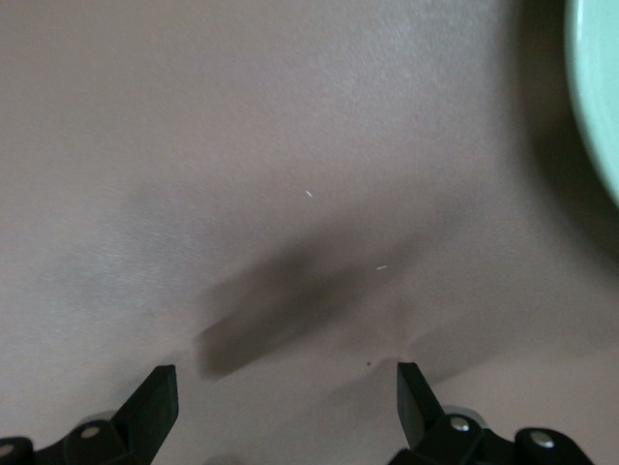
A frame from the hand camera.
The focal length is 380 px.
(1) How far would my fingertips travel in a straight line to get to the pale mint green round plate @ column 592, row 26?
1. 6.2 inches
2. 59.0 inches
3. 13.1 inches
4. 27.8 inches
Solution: 1.
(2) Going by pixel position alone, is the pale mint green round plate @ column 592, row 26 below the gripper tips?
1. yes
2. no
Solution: 2.
